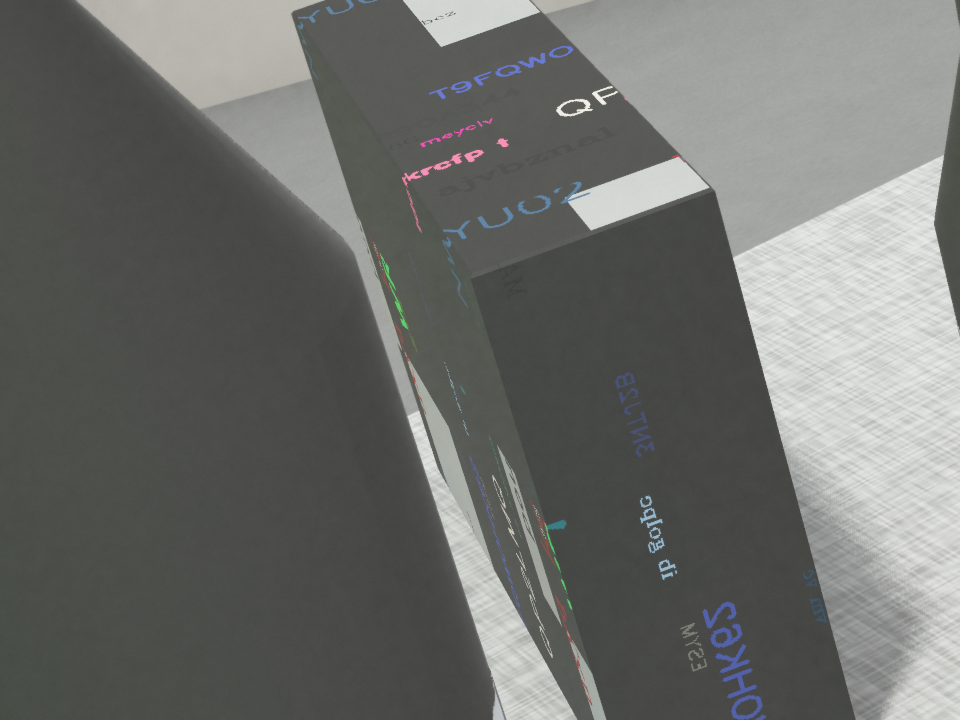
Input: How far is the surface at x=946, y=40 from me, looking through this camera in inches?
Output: approx. 129.3 inches
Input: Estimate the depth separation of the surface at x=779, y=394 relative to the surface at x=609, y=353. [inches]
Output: approx. 9.1 inches
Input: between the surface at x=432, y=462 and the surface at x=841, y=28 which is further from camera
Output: the surface at x=841, y=28
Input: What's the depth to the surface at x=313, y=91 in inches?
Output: approx. 145.9 inches
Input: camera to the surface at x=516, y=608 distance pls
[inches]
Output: approx. 32.4 inches
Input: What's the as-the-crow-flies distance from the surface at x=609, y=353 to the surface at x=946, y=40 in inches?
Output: approx. 105.7 inches
